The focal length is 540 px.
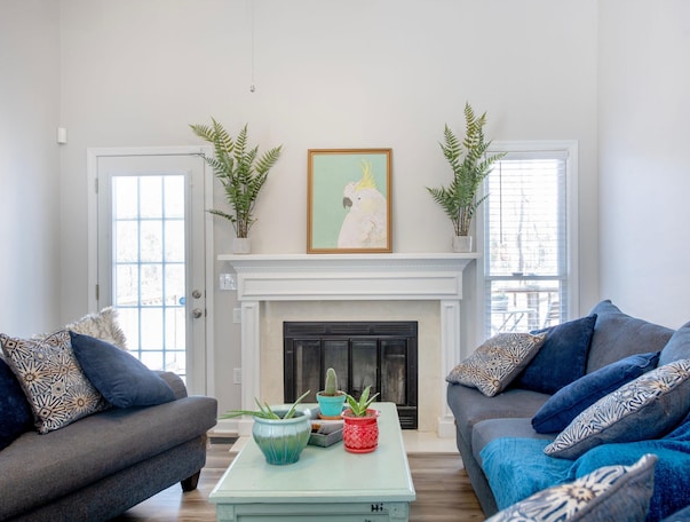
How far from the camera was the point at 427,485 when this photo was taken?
2998 mm

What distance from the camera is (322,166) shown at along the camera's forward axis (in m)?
4.07

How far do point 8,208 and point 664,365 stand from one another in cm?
389

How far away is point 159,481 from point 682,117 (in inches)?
127

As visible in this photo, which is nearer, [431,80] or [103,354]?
[103,354]

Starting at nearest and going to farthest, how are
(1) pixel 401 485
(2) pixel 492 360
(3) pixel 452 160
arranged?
(1) pixel 401 485 < (2) pixel 492 360 < (3) pixel 452 160

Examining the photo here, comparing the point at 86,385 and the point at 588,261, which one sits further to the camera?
the point at 588,261

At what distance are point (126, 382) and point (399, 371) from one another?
2082 mm

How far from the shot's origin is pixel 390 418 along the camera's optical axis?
8.91 feet

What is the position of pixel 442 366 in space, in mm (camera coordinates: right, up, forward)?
(715, -778, 3945)

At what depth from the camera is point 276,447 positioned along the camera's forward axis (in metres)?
2.05

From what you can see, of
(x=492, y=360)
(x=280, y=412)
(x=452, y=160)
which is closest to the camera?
(x=280, y=412)

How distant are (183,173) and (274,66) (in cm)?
107

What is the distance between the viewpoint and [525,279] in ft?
13.3

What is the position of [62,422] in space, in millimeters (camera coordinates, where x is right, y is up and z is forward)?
(-1240, -710, 2379)

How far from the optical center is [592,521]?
2.72 ft

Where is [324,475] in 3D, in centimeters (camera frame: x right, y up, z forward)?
(-8, -79, 197)

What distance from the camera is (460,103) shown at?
13.3ft

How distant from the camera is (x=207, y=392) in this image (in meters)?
4.14

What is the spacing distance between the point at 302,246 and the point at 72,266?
182cm

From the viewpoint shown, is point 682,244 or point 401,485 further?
point 682,244

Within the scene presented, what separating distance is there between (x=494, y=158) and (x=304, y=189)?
1.42 m

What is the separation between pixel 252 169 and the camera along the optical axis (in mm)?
4081
